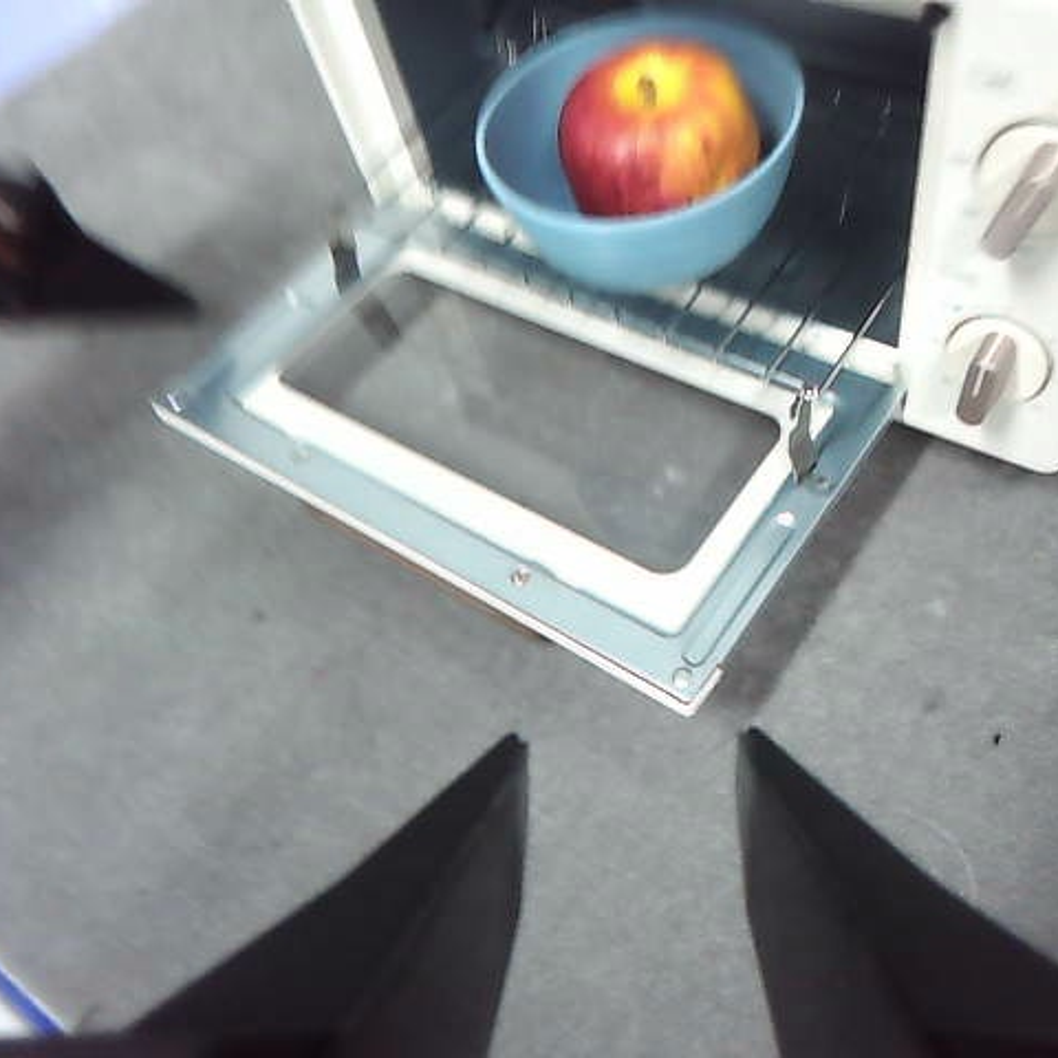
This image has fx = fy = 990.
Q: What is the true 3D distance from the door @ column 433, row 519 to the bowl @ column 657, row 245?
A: That's roughly 13.1 cm.
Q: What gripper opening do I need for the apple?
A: Looks like 6.9 cm.
